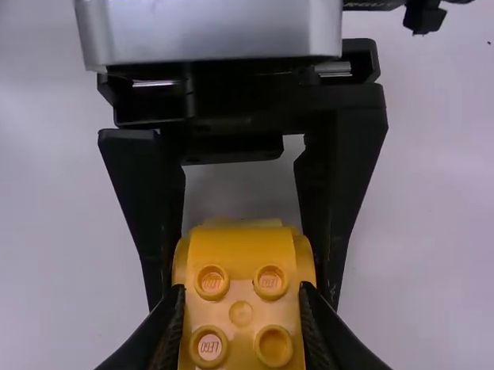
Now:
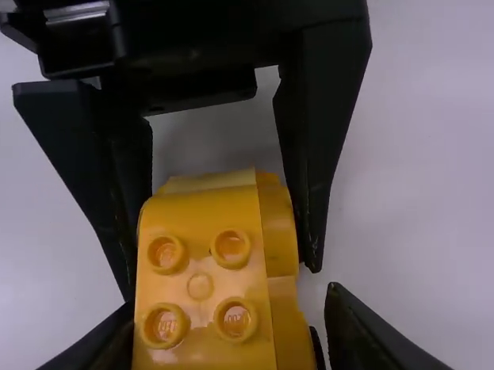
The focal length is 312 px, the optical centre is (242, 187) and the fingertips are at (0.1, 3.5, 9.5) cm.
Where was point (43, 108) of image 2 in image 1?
[122, 150]
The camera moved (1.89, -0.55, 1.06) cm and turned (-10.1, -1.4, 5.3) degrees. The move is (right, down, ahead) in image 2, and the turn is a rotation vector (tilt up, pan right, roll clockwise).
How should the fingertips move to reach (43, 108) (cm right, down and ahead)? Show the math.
Match in image 1: (122, 150)
Lens distortion: small
Corrected for the turn = (122, 150) rotated by (10.1, 1.4, -5.3) degrees = (121, 105)
Shift in x = 121 - 43 = 78 px
Pixels from centre = 121 - 242 = -121 px
Depth = (focal length * move right - pixels from centre * move ahead) / shift = (312 * 1.89 - (-121) * 1.06) / 78 = (589.68 - (-128.26)) / 78 = 717.94 / 78 = 9.2 cm
Right of the camera = (x - centre x) * depth / focal length = (43 - 242) * 9.2 / 312 = -5.9 cm
Down from the camera = (y - centre y) * depth / focal length = (108 - 187) * 9.2 / 312 = -2.3 cm
Offset = (right, down, depth) - fingertips = (-5.9, -2.3, 9.2) - (0.1, 3.5, 9.5) = (-6.0, -5.8, -0.3) cm
Between the fingers? no
